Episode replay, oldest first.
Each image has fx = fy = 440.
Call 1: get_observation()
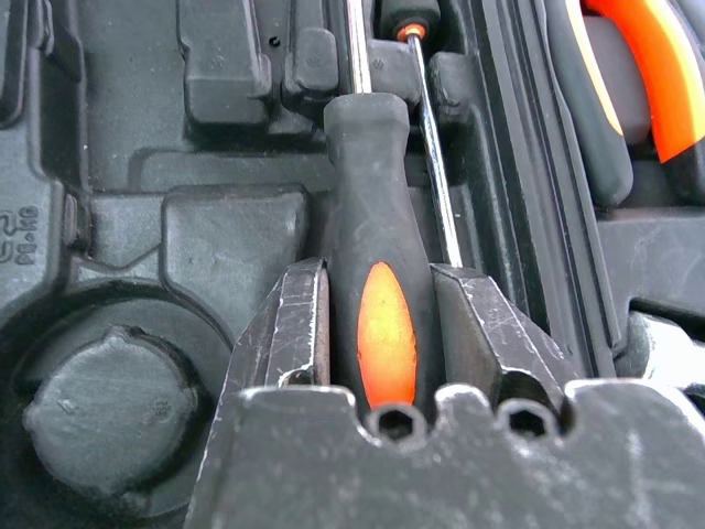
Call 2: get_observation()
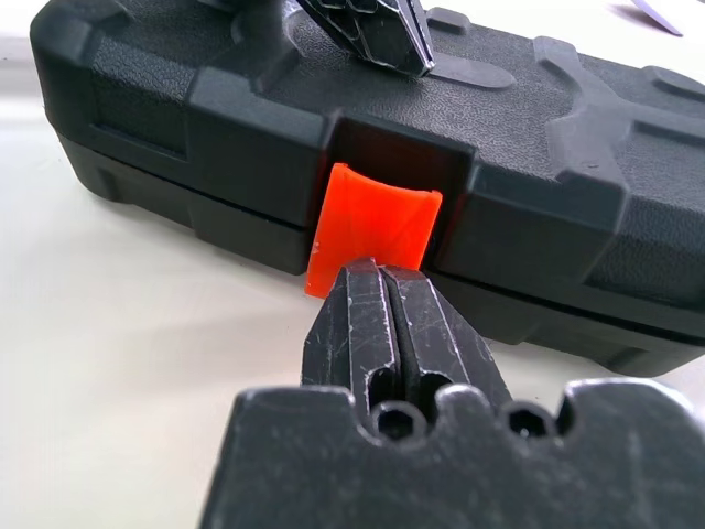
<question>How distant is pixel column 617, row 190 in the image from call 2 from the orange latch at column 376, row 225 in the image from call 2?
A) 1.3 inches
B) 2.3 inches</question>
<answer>B)</answer>
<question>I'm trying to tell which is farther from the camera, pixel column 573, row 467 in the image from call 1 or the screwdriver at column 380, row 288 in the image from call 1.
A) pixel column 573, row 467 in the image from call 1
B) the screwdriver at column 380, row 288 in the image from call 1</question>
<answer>B)</answer>
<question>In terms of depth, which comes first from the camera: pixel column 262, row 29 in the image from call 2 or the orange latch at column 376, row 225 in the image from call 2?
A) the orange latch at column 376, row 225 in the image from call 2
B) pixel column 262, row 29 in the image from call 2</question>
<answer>A)</answer>
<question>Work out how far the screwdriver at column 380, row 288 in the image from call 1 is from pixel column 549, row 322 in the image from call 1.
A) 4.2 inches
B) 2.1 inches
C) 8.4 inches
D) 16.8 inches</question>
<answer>B)</answer>
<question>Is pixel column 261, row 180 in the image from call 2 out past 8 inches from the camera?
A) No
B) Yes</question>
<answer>A)</answer>
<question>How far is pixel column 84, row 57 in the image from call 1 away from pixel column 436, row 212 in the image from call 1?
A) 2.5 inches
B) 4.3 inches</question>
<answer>B)</answer>
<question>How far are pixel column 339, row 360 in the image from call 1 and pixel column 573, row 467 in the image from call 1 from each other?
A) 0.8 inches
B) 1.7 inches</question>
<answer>B)</answer>
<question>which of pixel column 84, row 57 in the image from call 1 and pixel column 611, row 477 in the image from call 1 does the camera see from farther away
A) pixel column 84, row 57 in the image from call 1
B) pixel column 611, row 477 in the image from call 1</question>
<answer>A)</answer>
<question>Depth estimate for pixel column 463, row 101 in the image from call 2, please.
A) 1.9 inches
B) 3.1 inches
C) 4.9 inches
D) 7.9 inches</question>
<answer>C)</answer>
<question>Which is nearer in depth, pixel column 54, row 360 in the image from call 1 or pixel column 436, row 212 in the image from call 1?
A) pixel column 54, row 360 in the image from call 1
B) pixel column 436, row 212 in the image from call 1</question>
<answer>A)</answer>
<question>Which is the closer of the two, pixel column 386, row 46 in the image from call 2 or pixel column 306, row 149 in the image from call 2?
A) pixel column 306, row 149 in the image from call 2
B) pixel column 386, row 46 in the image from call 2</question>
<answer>A)</answer>
